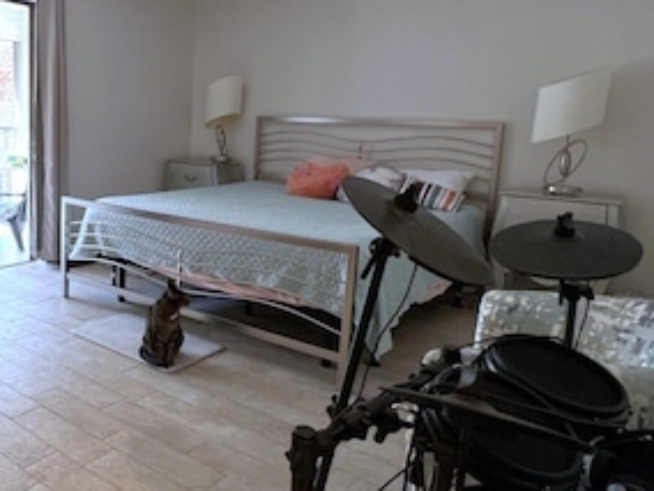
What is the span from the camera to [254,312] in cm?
373

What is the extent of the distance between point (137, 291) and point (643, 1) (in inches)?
142

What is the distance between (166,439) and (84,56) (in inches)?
136

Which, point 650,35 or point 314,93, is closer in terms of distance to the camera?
point 650,35

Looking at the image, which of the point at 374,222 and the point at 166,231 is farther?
the point at 166,231

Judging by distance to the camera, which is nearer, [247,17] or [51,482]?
[51,482]

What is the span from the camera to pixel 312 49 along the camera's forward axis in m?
5.09

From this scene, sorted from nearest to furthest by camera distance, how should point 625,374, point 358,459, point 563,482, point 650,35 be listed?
1. point 563,482
2. point 625,374
3. point 358,459
4. point 650,35

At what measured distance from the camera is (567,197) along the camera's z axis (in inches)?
168

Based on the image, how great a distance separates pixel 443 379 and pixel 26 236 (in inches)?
170

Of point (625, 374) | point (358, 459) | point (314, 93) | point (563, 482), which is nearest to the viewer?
point (563, 482)

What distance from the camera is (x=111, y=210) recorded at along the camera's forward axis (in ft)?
11.1

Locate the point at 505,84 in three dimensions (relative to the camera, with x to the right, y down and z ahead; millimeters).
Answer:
(1138, -1139, 4535)

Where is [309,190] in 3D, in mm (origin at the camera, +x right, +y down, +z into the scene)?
(-191, -429, 4600)

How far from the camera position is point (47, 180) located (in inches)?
165

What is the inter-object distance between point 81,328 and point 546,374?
2658 mm

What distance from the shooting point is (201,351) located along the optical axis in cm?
313

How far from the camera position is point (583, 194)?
4.35 m

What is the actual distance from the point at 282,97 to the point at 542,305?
355 cm

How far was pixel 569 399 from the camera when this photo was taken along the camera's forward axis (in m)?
1.22

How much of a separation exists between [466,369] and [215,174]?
4.32 meters

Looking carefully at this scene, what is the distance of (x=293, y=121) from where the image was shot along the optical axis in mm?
5230

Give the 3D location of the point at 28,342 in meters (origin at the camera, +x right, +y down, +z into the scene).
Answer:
(-1.61, 0.53, 2.93)
